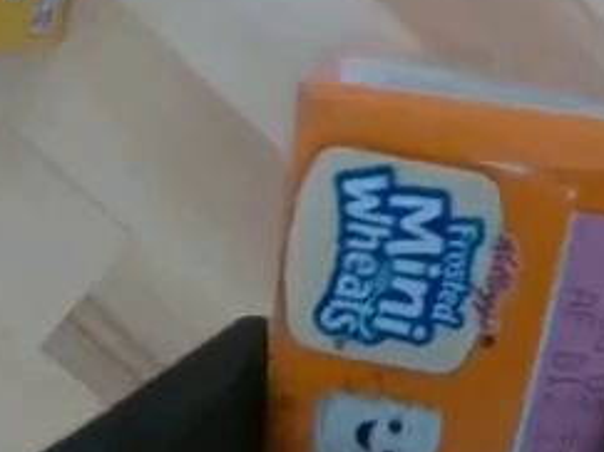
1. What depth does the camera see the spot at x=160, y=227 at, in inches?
8.6 inches
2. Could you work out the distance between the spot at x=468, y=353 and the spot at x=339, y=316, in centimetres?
1.4 centimetres
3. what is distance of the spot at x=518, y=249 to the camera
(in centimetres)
8.1 centimetres
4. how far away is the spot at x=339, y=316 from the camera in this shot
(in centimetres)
8.5 centimetres
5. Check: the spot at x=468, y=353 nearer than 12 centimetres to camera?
Yes
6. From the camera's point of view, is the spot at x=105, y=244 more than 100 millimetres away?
Yes
